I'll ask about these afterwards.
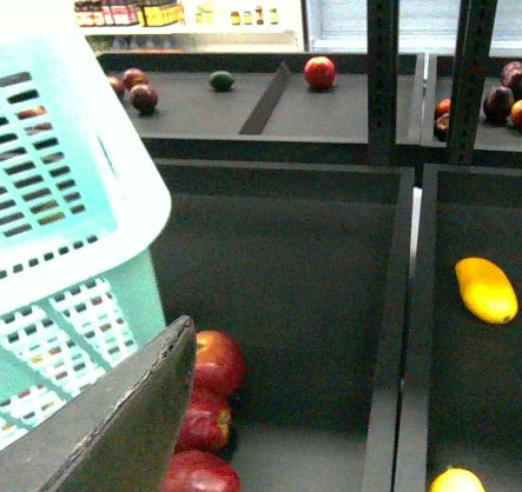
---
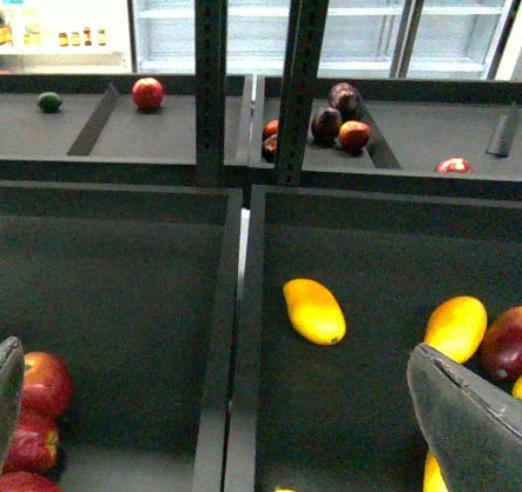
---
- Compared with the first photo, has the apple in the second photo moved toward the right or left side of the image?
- left
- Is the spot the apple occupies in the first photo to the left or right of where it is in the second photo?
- right
